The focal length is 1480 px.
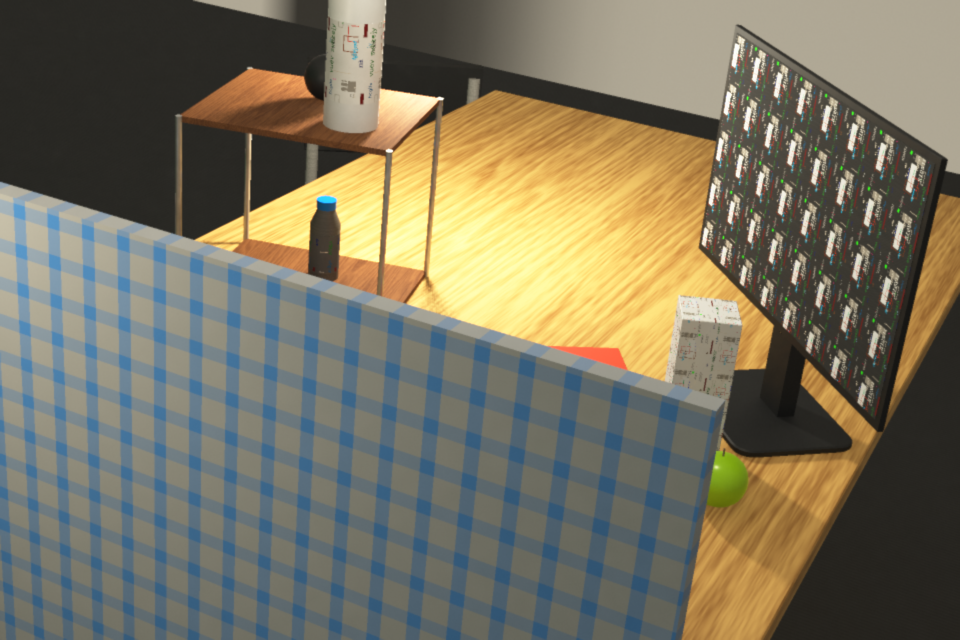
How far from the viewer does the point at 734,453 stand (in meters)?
1.890

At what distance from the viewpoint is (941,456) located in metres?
3.778

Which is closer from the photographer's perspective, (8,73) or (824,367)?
(824,367)

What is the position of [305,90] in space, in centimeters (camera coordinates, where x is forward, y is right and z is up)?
(216.1, -25.5, 33.5)

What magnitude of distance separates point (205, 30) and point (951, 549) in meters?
4.528

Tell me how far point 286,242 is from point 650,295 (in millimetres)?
587

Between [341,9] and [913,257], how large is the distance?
31.62 inches

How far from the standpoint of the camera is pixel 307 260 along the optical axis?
7.540ft

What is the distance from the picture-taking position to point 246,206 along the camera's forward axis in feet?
7.638

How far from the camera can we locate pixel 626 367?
1.994m

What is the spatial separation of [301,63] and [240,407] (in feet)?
17.785

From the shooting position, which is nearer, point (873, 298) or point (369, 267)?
point (873, 298)

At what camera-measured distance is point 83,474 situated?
1307mm

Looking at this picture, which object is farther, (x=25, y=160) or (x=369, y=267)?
(x=25, y=160)

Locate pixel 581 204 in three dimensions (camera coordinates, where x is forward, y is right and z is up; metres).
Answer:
(2.654, 0.182, 0.207)

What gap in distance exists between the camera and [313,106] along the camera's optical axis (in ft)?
6.877

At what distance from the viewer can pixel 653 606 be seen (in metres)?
1.078

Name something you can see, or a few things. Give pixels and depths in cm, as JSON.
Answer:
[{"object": "monitor", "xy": [814, 245], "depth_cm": 183.4}]
